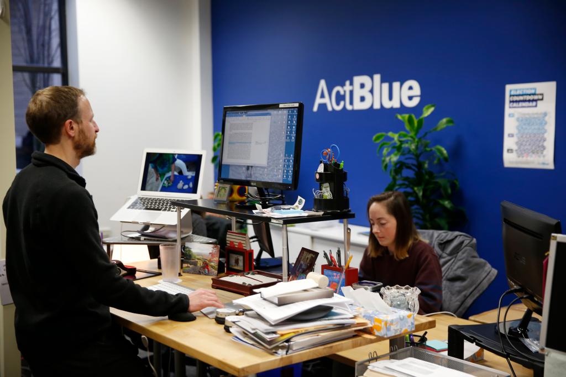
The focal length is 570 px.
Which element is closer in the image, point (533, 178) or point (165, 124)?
point (533, 178)

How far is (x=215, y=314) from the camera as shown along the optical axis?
1.93m

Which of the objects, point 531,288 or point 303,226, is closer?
point 531,288

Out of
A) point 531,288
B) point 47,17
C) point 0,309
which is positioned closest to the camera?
point 531,288

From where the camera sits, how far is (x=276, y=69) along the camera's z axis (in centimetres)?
530

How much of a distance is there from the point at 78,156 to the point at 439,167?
2.63 m

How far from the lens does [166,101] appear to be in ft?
19.2

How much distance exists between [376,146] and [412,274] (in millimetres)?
1806

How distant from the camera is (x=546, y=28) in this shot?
3.33 m

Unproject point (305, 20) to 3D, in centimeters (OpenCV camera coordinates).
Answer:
(20, -146, 495)

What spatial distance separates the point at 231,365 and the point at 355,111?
3.30 metres

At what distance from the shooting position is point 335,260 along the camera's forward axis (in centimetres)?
219

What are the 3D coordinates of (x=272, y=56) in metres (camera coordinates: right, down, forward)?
(-0.10, -1.25, 5.34)

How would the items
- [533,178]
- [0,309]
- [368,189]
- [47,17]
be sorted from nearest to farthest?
[0,309] < [533,178] < [368,189] < [47,17]

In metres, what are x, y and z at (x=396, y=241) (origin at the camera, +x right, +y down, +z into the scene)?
(0.56, 0.26, 2.80)

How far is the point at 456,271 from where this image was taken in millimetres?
2982

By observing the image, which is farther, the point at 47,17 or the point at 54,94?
the point at 47,17

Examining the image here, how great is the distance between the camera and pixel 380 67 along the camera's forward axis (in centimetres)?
429

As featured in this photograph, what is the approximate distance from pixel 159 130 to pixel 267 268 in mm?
3296

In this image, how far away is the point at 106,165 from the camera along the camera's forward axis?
17.6 feet

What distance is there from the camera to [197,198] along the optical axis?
2771mm

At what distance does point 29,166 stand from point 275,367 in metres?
1.12

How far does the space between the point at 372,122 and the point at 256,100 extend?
5.02ft
